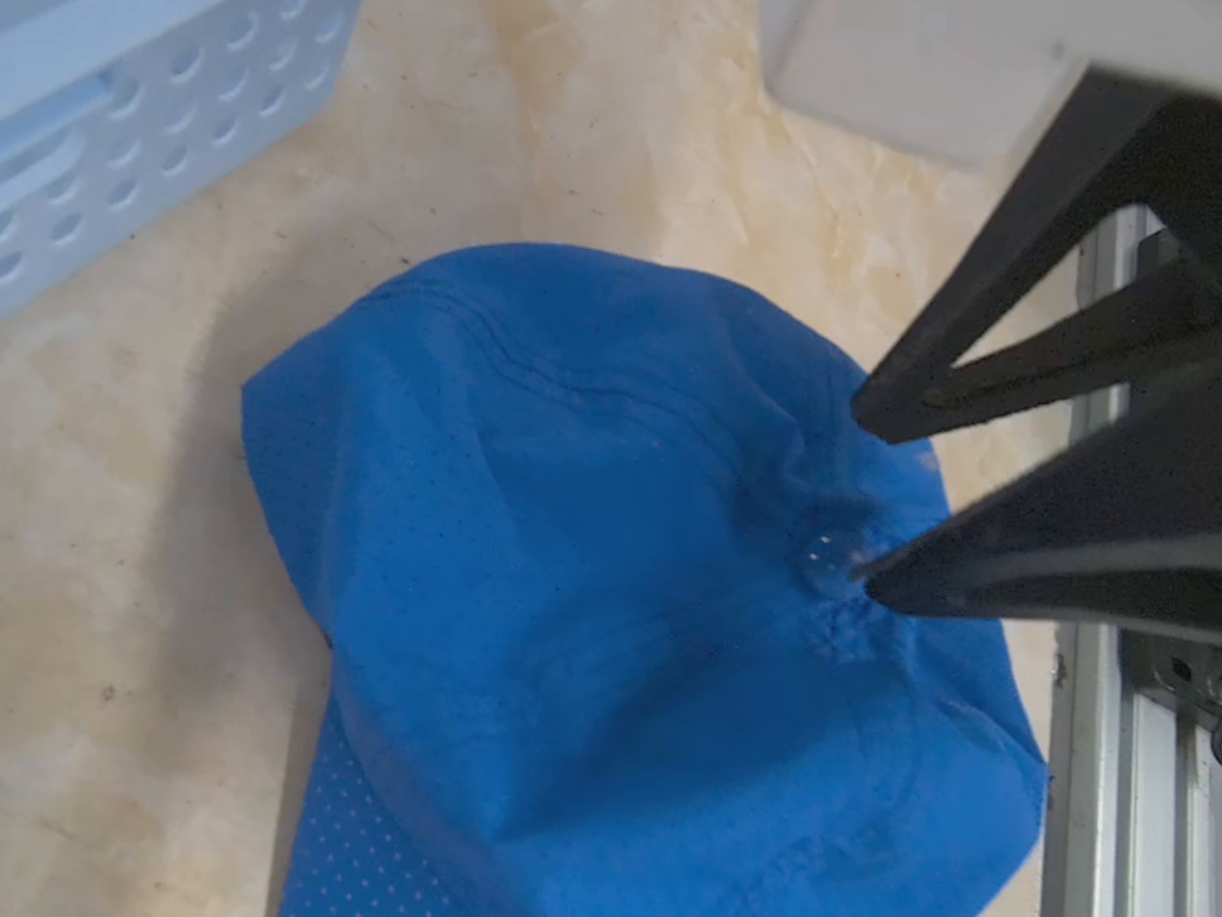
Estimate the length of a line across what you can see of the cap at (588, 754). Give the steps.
Real size: about 15.1 cm
Opposite edges: (316, 758), (1039, 750)
Size in the image = sqrt((1039 - 316)^2 + (758 - 750)^2) = 723 px
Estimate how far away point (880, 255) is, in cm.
30.3
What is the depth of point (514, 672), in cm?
15.1
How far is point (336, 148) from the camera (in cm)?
22.4
